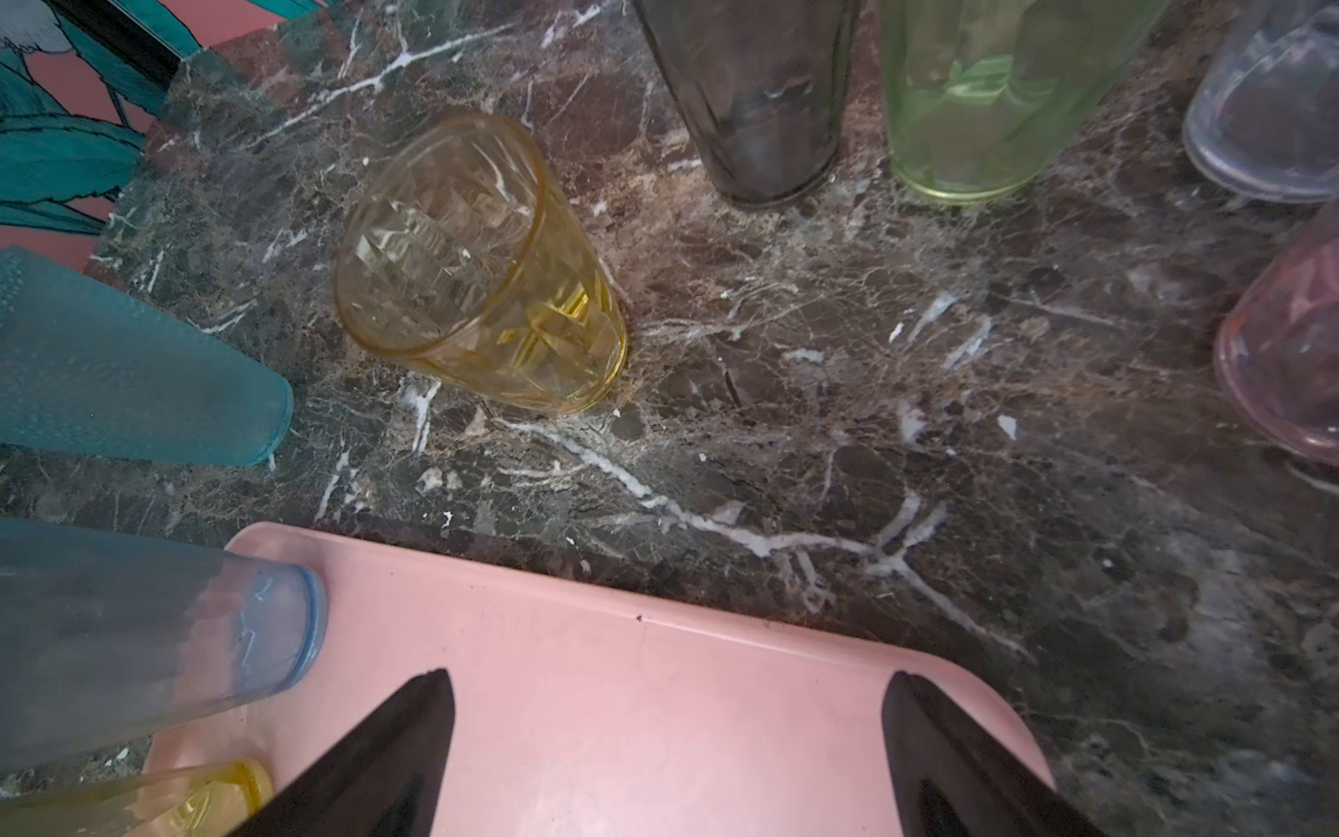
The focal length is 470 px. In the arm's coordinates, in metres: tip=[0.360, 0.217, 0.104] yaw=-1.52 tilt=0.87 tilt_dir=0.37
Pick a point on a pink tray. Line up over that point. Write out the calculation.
Pink tray: pixel (648, 716)
Spot straight below the gripper: (741, 663)
Offset right in the picture ~ -0.035 m
Offset up in the picture ~ -0.018 m
Picture right, in the arm's axes = (cos(yaw), sin(yaw)) = (cos(-1.52), sin(-1.52)) = (0.051, -0.999)
Picture up, in the arm's axes = (-sin(yaw), cos(yaw)) = (0.999, 0.051)
Move = offset right * picture right + offset up * picture up = -0.035 * (0.051, -0.999) + (-0.018) * (0.999, 0.051) = (-0.020, 0.034) m
Target = tip + move = (0.360, 0.217) + (-0.020, 0.034) = (0.340, 0.251) m
Length of the move = sqrt((-0.020)**2 + 0.034**2) = 0.039 m
Lined up already (within 0.02 m)? 0.039 >= 0.02, so no
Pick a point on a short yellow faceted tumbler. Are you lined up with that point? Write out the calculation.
Short yellow faceted tumbler: pixel (471, 283)
Spot straight below the gripper: (741, 663)
Offset right in the picture ~ -0.100 m
Offset up in the picture ~ 0.143 m
Picture right, in the arm's axes = (cos(yaw), sin(yaw)) = (cos(-1.52), sin(-1.52)) = (0.051, -0.999)
Picture up, in the arm's axes = (-sin(yaw), cos(yaw)) = (0.999, 0.051)
Move = offset right * picture right + offset up * picture up = -0.100 * (0.051, -0.999) + 0.143 * (0.999, 0.051) = (0.138, 0.107) m
Target = tip + move = (0.360, 0.217) + (0.138, 0.107) = (0.498, 0.324) m
Length of the move = sqrt(0.138**2 + 0.107**2) = 0.175 m
Lined up (within 0.02 m)? 0.175 >= 0.02, so no
